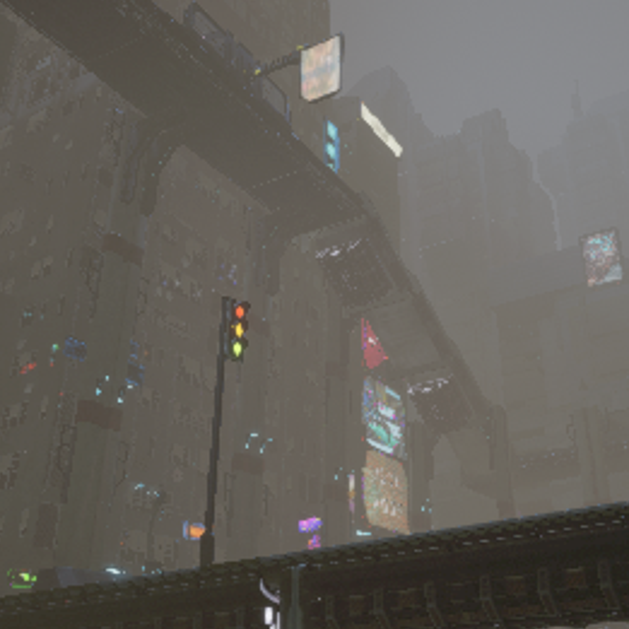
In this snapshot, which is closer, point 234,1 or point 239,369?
point 239,369

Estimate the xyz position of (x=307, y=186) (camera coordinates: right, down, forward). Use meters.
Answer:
(0.02, -7.96, 49.70)

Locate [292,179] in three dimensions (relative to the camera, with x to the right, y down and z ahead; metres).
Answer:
(-0.85, -8.27, 49.13)

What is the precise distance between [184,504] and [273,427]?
36.9 feet

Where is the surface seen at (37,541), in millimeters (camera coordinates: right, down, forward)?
(-12916, 11127, 40916)

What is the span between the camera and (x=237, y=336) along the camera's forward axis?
2852 centimetres

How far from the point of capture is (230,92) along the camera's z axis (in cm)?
4326

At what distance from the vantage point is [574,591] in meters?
15.3

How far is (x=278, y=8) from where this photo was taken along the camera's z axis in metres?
77.8

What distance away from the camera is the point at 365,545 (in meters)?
17.3

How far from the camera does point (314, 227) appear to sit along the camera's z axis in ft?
172

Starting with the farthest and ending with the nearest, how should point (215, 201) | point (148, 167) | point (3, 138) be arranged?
1. point (215, 201)
2. point (3, 138)
3. point (148, 167)

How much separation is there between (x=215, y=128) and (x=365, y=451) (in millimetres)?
33847

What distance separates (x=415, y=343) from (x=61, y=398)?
2604 centimetres

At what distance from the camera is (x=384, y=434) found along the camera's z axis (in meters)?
72.1

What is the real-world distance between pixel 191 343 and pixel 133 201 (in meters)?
13.6

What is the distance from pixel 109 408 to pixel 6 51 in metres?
23.3

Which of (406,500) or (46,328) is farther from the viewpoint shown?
(406,500)

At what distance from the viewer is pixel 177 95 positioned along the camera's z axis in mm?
43110

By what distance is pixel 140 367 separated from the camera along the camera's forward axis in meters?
43.3

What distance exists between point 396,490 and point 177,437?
26.6m

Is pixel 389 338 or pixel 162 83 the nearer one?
pixel 162 83

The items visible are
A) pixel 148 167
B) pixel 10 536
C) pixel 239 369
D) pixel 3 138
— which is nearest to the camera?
pixel 10 536
